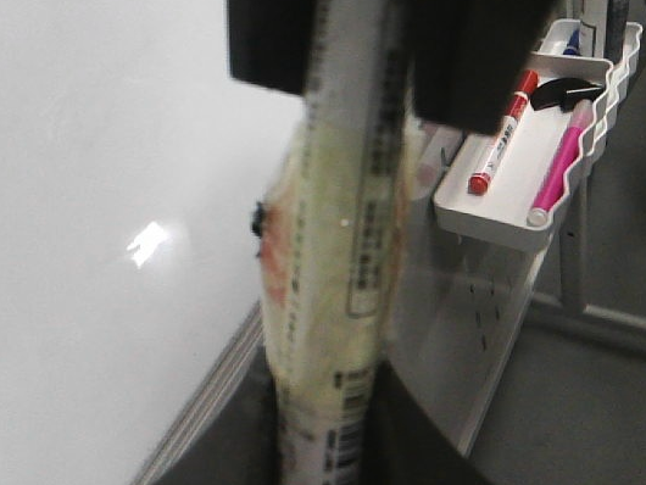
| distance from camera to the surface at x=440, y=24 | 0.067 metres |
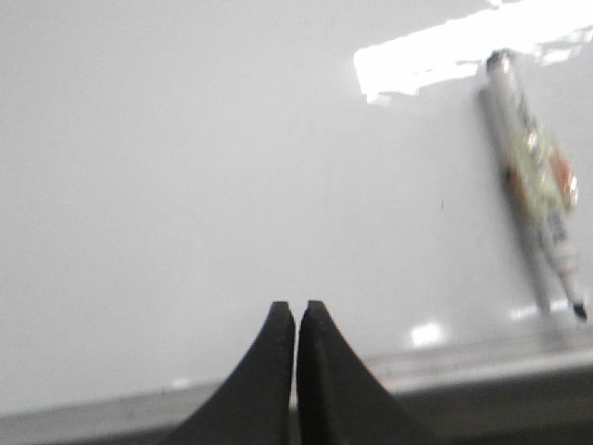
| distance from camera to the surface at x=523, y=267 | 0.240 metres |
